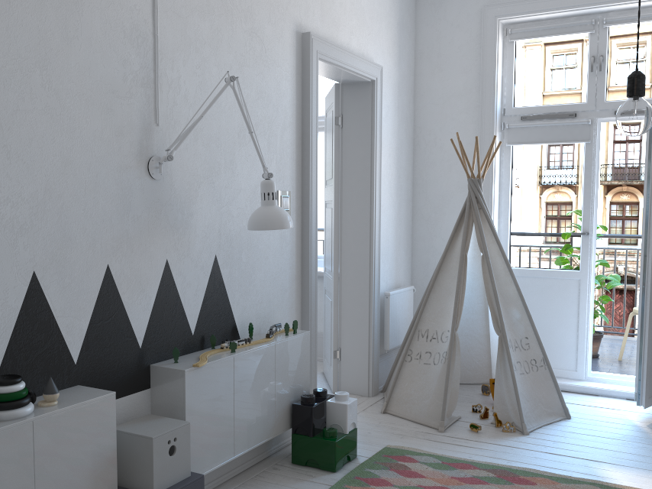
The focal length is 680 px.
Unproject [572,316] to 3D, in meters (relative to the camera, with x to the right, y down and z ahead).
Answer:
(1.73, 0.51, 4.73)

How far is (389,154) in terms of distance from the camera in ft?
15.5

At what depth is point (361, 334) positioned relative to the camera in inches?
176

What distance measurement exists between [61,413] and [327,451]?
1456mm

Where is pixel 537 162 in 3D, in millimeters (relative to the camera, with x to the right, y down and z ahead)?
(1495, -580, 4818)

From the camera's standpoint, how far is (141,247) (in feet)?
8.53

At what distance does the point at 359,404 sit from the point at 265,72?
215 cm

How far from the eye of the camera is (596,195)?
184 inches

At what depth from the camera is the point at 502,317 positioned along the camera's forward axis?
3931mm

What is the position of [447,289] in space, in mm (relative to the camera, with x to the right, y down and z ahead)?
(753, 277, 4182)

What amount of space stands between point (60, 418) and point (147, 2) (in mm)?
1553

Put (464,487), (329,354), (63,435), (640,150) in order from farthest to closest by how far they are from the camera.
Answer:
(640,150)
(329,354)
(464,487)
(63,435)

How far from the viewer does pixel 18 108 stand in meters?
2.12

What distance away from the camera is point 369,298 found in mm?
4434

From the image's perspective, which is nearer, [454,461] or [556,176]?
[454,461]

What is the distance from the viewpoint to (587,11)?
4541 millimetres

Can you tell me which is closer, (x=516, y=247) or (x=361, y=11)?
(x=361, y=11)

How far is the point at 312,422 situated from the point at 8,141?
1.86m

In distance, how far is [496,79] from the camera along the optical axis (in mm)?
4781

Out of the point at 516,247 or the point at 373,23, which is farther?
the point at 516,247

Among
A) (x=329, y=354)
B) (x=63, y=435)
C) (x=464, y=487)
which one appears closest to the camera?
(x=63, y=435)

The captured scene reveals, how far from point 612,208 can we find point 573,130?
888 inches

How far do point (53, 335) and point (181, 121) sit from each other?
3.35 ft
